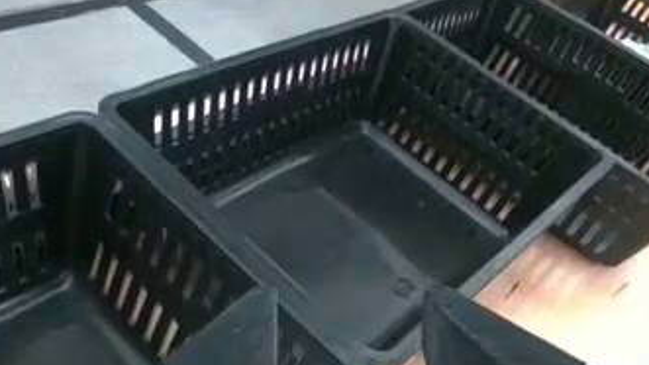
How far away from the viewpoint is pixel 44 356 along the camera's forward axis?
0.17 meters

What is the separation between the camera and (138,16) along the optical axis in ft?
6.09

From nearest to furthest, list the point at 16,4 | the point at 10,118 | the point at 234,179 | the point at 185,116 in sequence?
1. the point at 185,116
2. the point at 234,179
3. the point at 10,118
4. the point at 16,4

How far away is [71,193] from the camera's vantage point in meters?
0.18

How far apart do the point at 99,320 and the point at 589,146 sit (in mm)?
187

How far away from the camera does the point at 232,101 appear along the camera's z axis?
0.746 ft

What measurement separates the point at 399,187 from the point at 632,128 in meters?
0.15

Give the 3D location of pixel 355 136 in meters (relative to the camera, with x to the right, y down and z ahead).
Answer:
(0.014, -0.021, 0.297)

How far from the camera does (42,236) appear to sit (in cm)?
18.2

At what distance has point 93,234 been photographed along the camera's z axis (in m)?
0.19

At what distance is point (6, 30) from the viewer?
1.61 metres

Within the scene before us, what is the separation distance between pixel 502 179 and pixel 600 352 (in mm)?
78

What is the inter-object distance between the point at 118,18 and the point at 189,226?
1809 millimetres

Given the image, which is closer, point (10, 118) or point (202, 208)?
point (202, 208)

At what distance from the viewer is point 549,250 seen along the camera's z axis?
0.28 m

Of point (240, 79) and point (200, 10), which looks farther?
point (200, 10)

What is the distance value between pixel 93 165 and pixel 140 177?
20 millimetres

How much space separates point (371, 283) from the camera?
0.768 ft

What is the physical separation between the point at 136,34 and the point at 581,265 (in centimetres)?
169.8

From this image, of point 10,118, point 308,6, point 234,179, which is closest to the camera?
point 234,179

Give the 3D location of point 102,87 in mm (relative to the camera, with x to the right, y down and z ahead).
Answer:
(-546, -233, 1546)

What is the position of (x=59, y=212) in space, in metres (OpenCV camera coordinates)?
(-0.078, 0.009, 0.183)

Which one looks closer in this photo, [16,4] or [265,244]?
[265,244]
